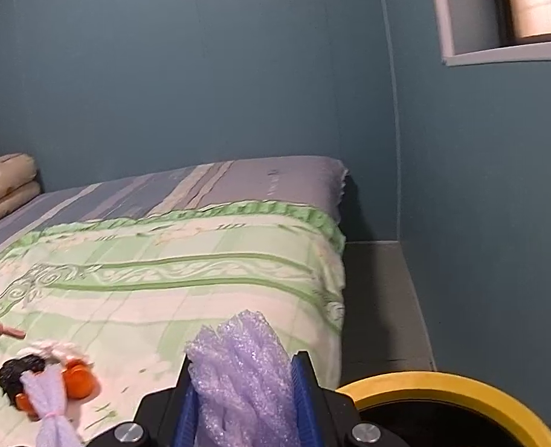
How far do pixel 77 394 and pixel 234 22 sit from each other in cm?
168.9

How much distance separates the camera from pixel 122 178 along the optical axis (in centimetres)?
192.1

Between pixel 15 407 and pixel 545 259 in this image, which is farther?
pixel 545 259

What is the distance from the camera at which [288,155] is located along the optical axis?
5.885ft

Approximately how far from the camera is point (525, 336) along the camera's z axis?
0.47 meters

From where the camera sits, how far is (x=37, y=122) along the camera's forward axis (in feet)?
6.21

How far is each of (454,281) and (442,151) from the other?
0.36m

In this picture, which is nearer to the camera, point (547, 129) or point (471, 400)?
point (471, 400)

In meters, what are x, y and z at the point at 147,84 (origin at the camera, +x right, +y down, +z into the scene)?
(-0.639, -0.733, 1.748)

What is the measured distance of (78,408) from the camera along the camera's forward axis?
35.9cm

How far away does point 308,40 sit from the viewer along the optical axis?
61.86 inches

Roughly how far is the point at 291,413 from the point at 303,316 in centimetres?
42.8

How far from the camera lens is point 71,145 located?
1928 millimetres

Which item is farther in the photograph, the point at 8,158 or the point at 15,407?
the point at 8,158

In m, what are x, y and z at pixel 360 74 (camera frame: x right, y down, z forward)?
(0.399, -0.694, 1.594)

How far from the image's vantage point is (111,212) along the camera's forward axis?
51.90 inches

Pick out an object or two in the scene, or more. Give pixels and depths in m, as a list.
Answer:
- yellow-rimmed bin (519,437): 0.243 m

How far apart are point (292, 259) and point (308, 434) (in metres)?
0.58
